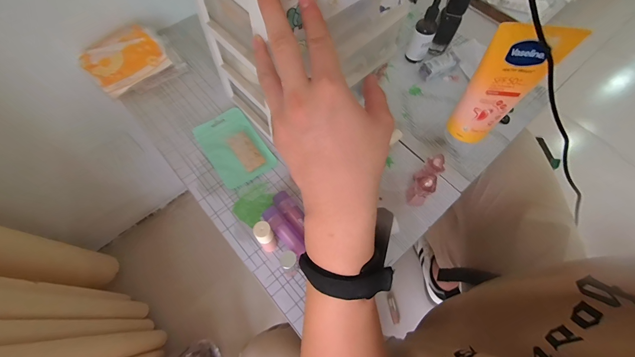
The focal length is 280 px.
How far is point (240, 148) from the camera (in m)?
0.44
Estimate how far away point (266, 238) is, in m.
0.34
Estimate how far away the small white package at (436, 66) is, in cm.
52.3
